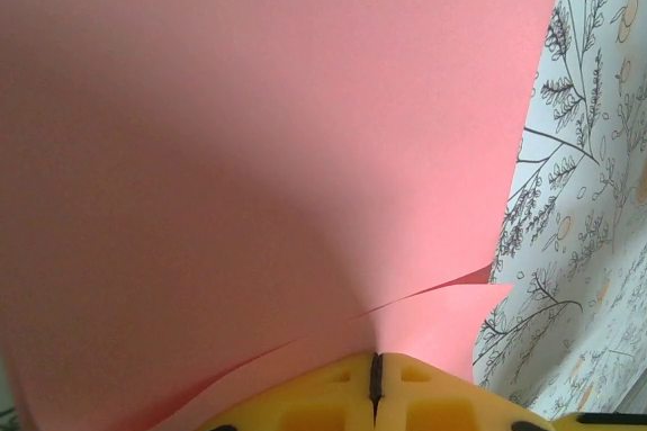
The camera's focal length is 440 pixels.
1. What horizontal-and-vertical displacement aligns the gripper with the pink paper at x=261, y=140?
0.015 metres left, then 0.055 metres up
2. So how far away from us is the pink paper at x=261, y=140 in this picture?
approx. 0.058 metres
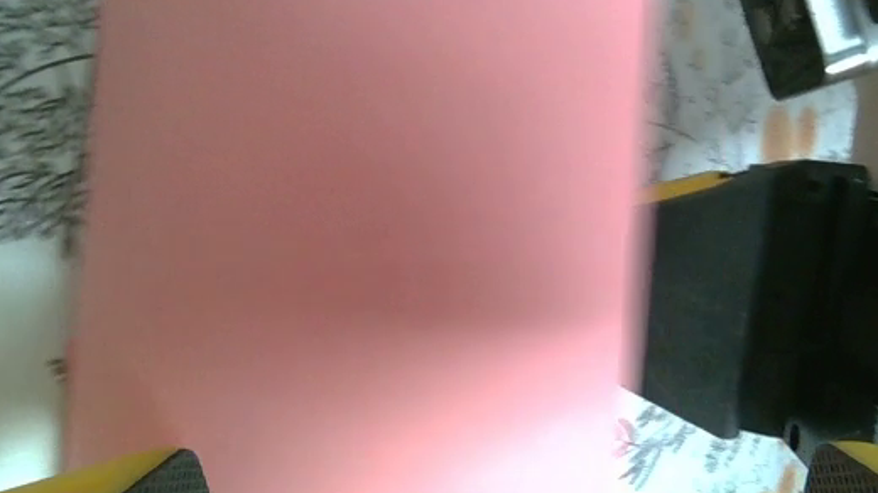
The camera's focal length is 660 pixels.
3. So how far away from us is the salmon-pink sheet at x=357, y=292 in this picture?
approx. 0.140 metres
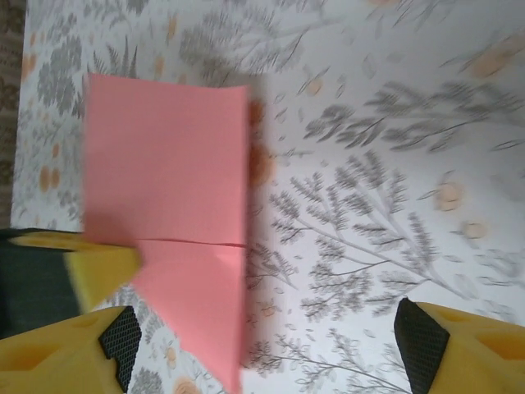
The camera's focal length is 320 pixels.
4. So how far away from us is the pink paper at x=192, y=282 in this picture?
approx. 0.206 metres
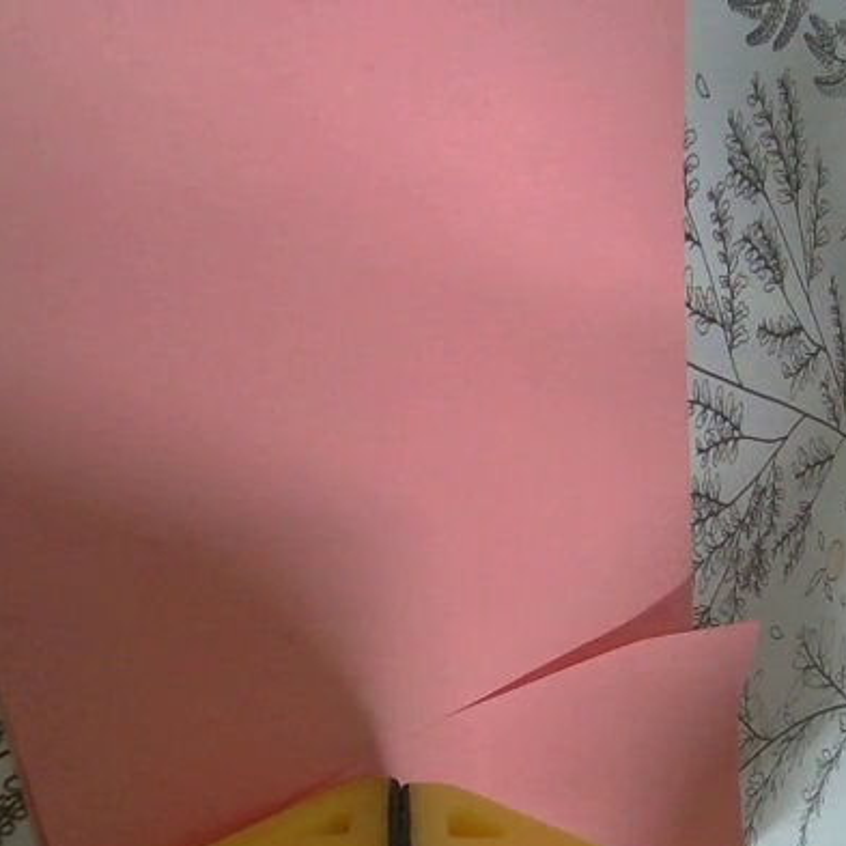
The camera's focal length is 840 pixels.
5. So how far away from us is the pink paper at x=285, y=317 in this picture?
approx. 0.081 metres
